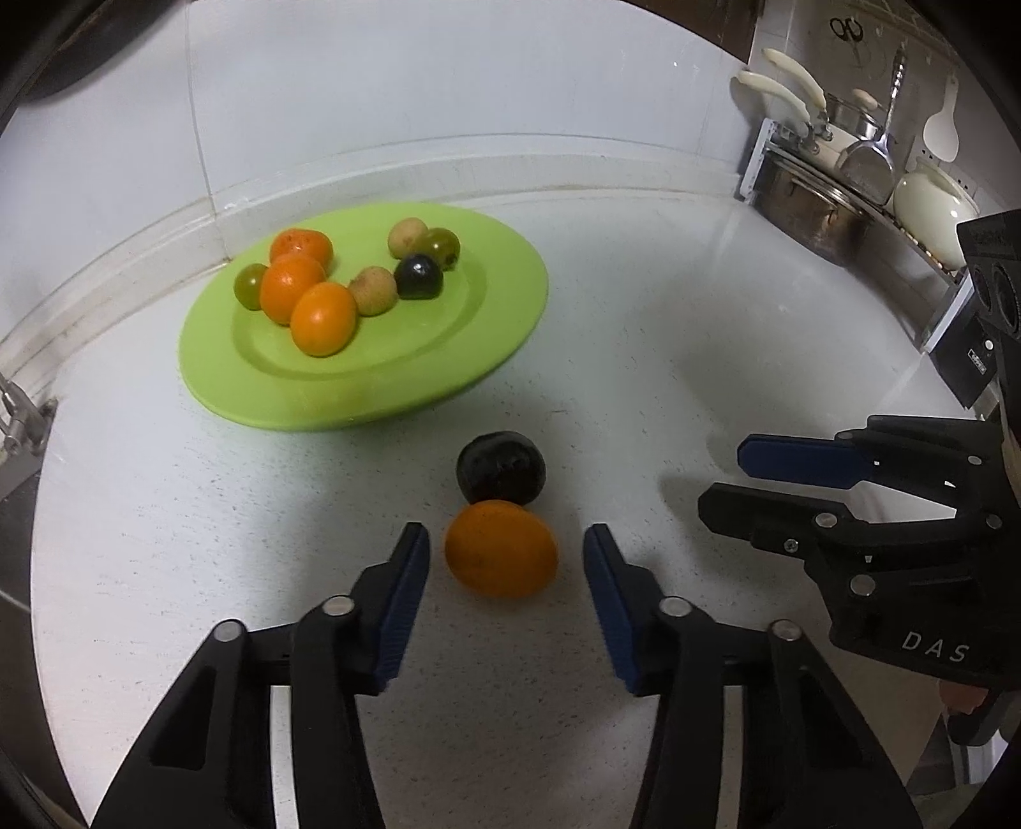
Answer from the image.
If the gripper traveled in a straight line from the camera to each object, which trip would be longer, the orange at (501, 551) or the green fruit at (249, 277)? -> the green fruit
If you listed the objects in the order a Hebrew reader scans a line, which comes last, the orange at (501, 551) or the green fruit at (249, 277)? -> the green fruit
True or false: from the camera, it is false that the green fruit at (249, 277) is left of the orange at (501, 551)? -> false
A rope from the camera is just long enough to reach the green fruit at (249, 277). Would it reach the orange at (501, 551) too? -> yes
